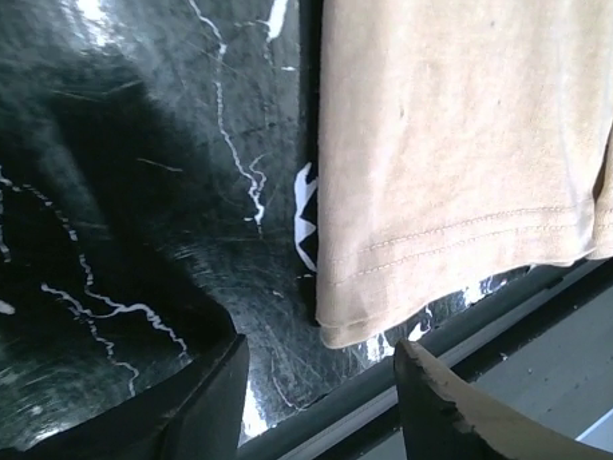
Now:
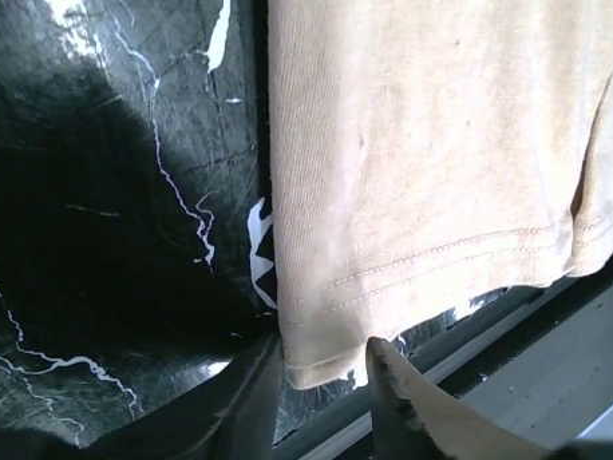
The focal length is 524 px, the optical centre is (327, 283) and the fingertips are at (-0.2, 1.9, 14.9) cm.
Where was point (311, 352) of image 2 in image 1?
[347, 312]
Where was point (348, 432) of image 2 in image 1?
[376, 403]
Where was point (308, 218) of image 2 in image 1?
[351, 183]
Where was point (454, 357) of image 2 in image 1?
[477, 336]
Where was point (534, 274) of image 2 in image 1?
[557, 253]
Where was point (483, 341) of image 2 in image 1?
[505, 322]
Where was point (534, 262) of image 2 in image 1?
[557, 241]
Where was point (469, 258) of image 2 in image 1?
[495, 233]
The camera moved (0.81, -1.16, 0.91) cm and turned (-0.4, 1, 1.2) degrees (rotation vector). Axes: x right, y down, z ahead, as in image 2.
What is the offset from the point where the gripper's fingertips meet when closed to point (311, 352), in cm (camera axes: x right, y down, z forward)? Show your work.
Same point in image 1: (347, 312)
Lens distortion: small
Corrected for the turn = (347, 312) rotated by (0.4, -1, -1.2) degrees = (338, 308)
Disparity in y = 308 - 352 = -44 px
Pixels from centre = 308 - 283 = 25 px
Depth = (focal length × move down - pixels from centre × move ahead) / disparity = (524 × (-1.16) - 25 × 0.91) / (-44) = (-607.84 - 22.75) / (-44) = -630.59 / (-44) = 14.3 cm
Right of the camera = (x - centre x) × depth / focal length = (311 - 327) × 14.3 / 524 = -0.4 cm
Down from the camera = (y - centre y) × depth / focal length = (352 - 283) × 14.3 / 524 = 1.9 cm
Offset = (right, down, depth) - fingertips = (-0.4, 1.9, 14.3) - (-0.2, 1.9, 14.9) = (-0.2, 0.0, -0.6) cm
If I closed now, would that point be between the fingertips? yes
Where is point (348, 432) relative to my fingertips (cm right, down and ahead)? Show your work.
Same point in image 1: (376, 403)
Lens distortion: small
Corrected for the turn = (376, 403) rotated by (0.4, -1, -1.2) degrees = (369, 398)
Disparity in y = 398 - 432 = -34 px
Pixels from centre = 398 - 283 = 115 px
Depth = (focal length × move down - pixels from centre × move ahead) / disparity = (524 × (-1.16) - 115 × 0.91) / (-34) = (-607.84 - 104.65) / (-34) = -712.49 / (-34) = 21.0 cm
Right of the camera = (x - centre x) × depth / focal length = (348 - 327) × 21.0 / 524 = 0.8 cm
Down from the camera = (y - centre y) × depth / focal length = (432 - 283) × 21.0 / 524 = 6.0 cm
Offset = (right, down, depth) - fingertips = (0.8, 6.0, 21.0) - (-0.2, 1.9, 14.9) = (1.0, 4.1, 6.1) cm
If I closed now, would that point be between the fingertips? no
